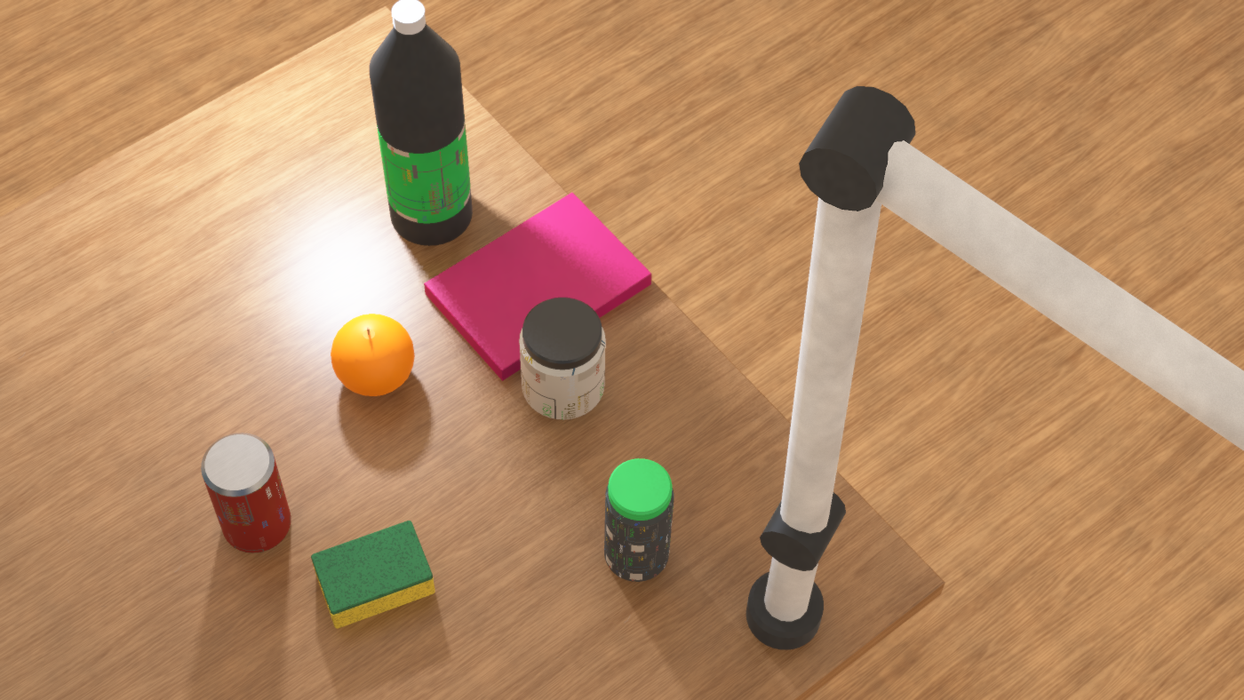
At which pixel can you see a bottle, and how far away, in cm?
(421, 130), 178.9 cm

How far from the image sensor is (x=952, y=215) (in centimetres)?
113.1

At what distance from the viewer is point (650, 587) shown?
174.0 centimetres

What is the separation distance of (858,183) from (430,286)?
0.838 m

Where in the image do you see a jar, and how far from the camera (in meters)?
(638, 520), 1.636 meters

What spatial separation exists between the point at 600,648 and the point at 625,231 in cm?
122.1

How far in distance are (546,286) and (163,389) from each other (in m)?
0.400

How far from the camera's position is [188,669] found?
168.8cm

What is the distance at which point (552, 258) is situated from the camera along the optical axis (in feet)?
6.292

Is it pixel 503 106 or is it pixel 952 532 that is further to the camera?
pixel 503 106

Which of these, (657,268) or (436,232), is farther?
(657,268)

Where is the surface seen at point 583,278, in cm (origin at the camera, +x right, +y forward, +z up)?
(-4.0, 190.5, 7.4)

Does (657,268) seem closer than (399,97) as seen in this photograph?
No

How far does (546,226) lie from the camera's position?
6.365ft

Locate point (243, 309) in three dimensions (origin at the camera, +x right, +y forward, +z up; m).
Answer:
(-0.391, 1.902, 0.042)

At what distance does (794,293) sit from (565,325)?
3.473 ft

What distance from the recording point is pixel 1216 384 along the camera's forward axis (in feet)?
3.677

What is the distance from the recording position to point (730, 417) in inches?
72.56

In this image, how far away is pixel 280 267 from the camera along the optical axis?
193.1cm
